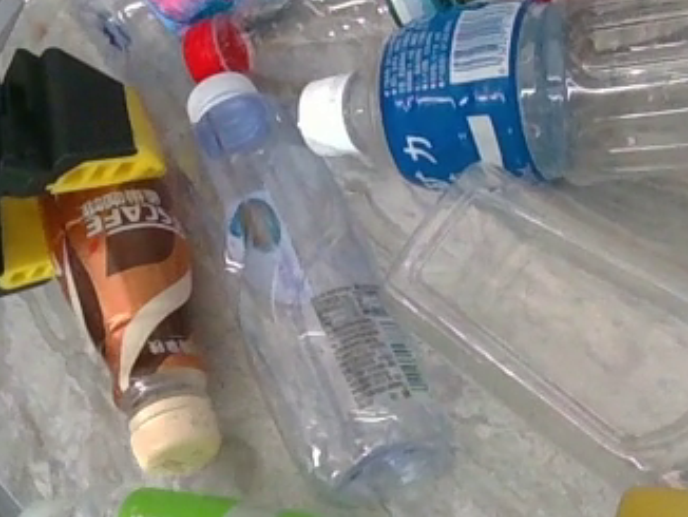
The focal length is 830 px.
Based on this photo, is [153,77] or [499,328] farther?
[153,77]

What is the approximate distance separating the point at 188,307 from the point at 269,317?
2.43 inches

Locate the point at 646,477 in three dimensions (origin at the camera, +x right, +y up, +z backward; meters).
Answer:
(0.073, -0.053, -0.214)

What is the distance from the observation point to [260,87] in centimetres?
35.8

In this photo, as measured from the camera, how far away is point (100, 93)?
315 mm

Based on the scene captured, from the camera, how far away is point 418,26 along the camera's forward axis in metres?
0.277

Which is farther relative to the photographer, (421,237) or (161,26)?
(161,26)

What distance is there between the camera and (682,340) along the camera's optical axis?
0.695ft

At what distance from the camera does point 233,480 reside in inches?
12.69

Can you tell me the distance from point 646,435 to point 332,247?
117 mm

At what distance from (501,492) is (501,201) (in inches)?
3.79

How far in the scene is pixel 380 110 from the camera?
0.913 feet

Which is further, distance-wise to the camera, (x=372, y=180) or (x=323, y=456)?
(x=372, y=180)

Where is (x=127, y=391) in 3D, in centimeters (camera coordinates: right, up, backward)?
(-8.3, -5.1, -31.0)

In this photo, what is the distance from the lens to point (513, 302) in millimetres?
235

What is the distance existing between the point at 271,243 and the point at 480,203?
8.2 cm

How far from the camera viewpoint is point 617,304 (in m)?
0.221

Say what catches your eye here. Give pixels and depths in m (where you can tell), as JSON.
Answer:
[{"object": "blue-label bottle", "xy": [507, 96], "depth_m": 0.255}, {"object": "brown coffee bottle", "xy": [134, 296], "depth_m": 0.319}, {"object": "long clear bottle", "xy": [315, 285]}]
